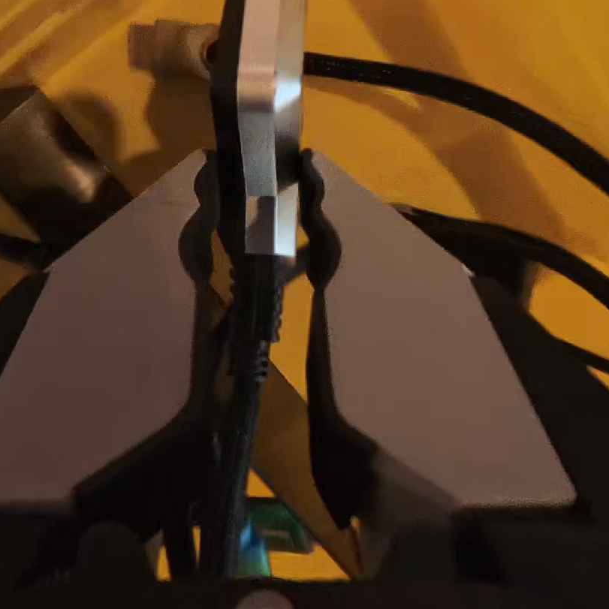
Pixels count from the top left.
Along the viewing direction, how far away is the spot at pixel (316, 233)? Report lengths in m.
about 0.109 metres
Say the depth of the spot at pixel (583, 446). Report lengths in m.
about 0.075 metres
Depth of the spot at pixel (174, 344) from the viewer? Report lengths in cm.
about 8.3 centimetres
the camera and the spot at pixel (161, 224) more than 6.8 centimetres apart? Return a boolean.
true
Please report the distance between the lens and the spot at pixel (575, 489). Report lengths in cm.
about 7.1 centimetres
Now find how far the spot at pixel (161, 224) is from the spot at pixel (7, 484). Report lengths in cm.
about 5.0 centimetres
